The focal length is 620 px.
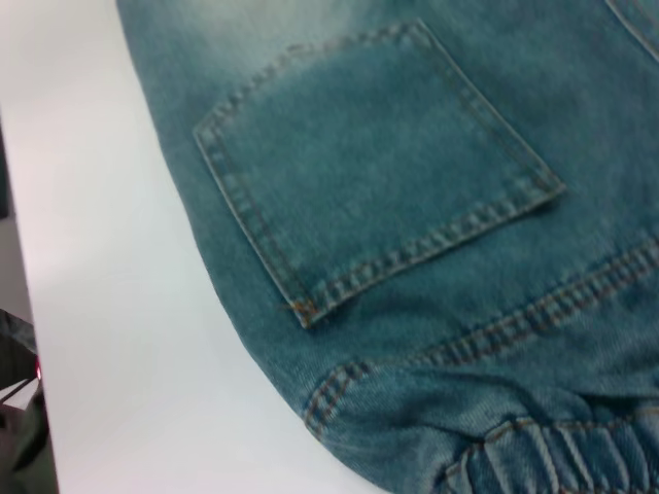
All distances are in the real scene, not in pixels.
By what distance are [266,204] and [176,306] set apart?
0.197 ft

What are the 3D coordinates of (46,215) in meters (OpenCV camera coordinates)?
(-0.143, -0.016, 0.312)

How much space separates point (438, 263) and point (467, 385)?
0.050 m

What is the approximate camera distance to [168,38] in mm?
336

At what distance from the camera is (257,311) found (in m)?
0.263

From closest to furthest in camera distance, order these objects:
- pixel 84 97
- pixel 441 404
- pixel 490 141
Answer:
1. pixel 441 404
2. pixel 490 141
3. pixel 84 97

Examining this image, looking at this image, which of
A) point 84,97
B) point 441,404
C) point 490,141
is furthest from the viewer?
point 84,97

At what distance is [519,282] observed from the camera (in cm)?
24.4

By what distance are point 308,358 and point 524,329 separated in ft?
0.276

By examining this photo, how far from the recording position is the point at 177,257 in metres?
0.286

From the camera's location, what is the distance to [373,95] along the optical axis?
29.6 cm

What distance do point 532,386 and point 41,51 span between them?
1.039 feet

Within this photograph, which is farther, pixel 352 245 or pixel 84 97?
pixel 84 97

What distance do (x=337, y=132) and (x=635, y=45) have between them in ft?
0.449

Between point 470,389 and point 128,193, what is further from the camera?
point 128,193

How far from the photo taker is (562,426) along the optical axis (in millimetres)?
222

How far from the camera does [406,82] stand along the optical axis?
0.295 meters

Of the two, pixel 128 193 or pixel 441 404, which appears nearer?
pixel 441 404

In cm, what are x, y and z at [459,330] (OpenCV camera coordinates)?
(4.7, 3.2, 24.0)

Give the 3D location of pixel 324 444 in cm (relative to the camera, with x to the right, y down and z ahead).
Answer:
(-0.4, 7.4, 23.6)

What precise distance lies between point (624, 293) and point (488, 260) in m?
0.050

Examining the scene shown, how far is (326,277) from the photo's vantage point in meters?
0.260

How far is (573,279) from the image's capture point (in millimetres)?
241
